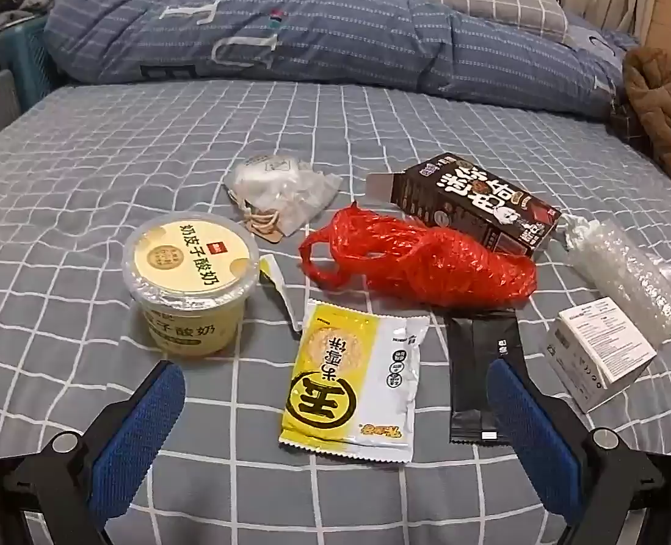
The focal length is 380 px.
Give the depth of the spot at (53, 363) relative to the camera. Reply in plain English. The spot at (53, 363) is at a depth of 8.6 inches.
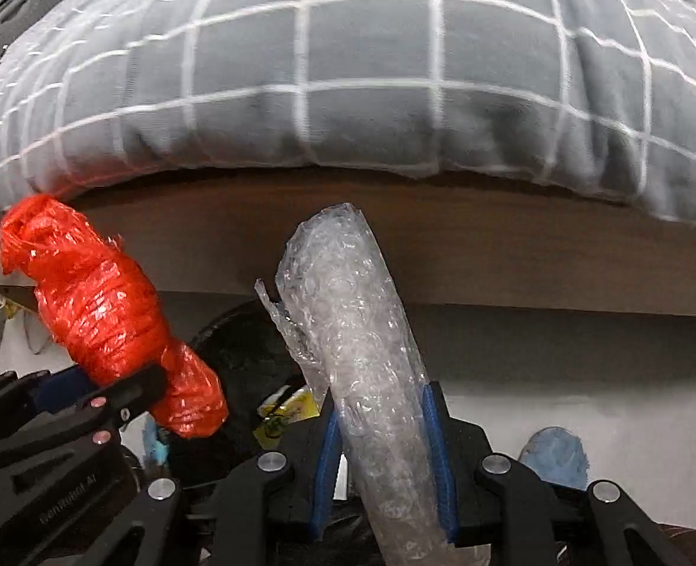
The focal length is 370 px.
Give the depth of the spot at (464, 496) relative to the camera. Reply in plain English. The spot at (464, 496) is at a depth of 2.6 inches.
